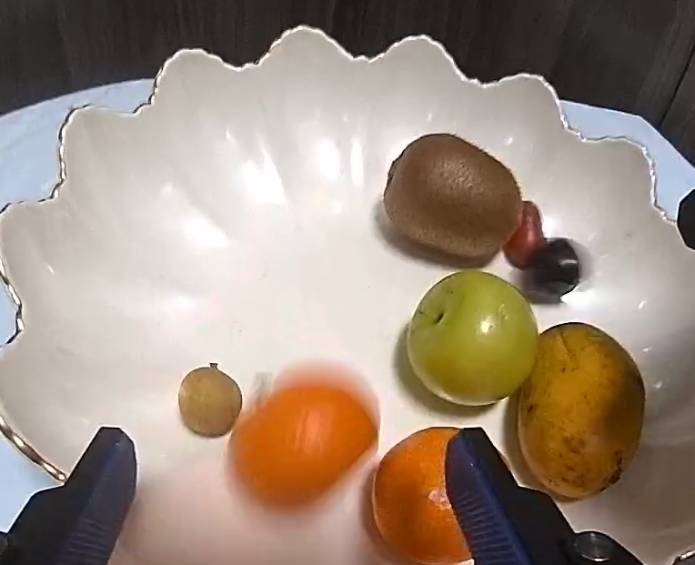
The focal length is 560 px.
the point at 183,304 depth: 0.22 metres
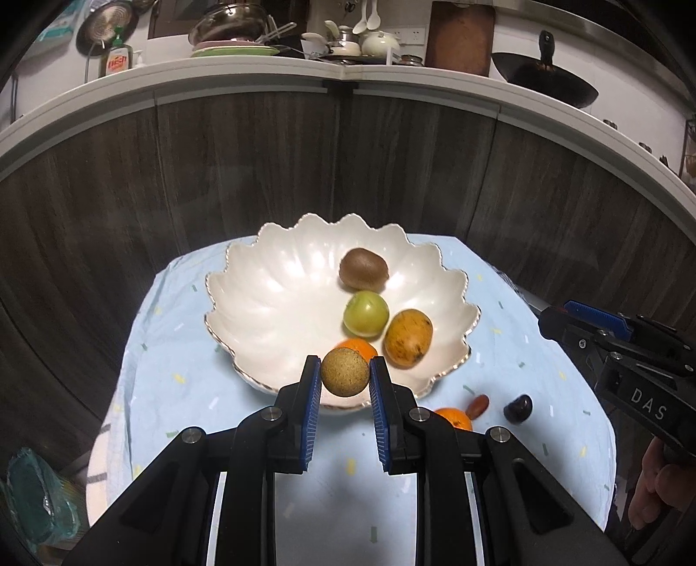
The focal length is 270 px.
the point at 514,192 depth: 0.40 metres
